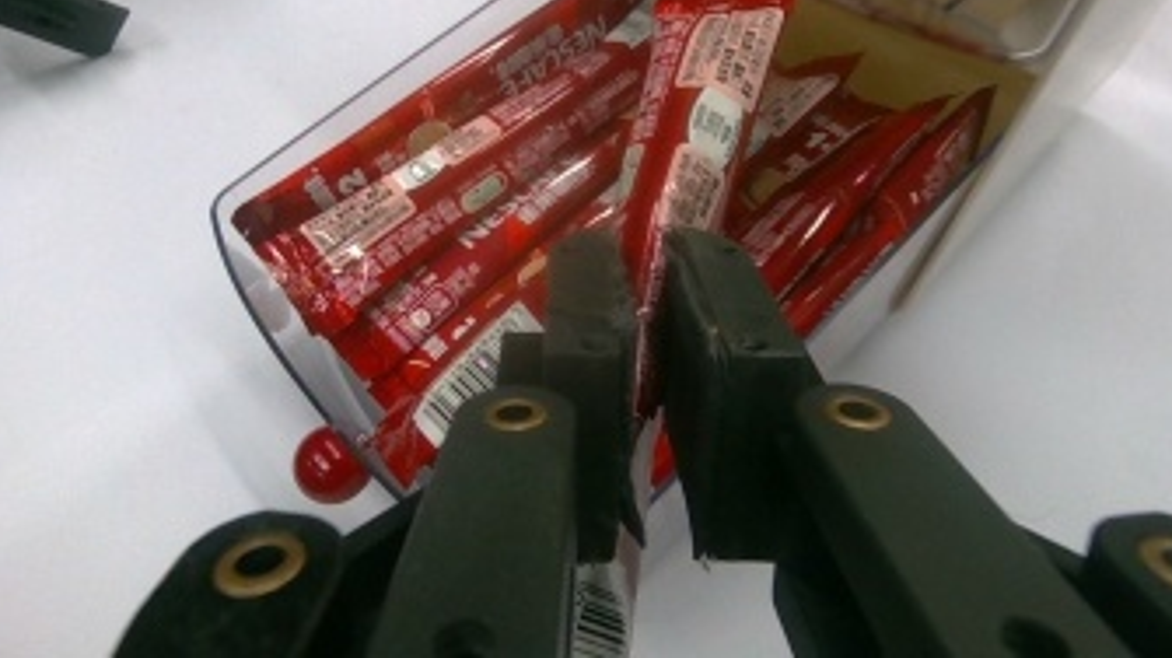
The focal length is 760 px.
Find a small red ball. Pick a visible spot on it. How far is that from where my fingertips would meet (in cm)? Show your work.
Where the fingertips would meet: pixel (629, 282), depth: about 11.2 cm
Small red ball: pixel (330, 474), depth: about 16.4 cm
Ahead = object depth - fingertip depth = 16.4 - 11.2 = 5.2 cm
Right of the fingertips: about -6.0 cm
Down from the fingertips: about 4.4 cm
Straight-line distance = sqrt(ahead^2 + right^2 + down^2) = sqrt(5.2^2 + (-6.0)^2 + 4.4^2) = 9.1 cm
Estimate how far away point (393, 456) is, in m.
0.15
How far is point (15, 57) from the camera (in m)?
0.31
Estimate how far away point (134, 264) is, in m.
0.24
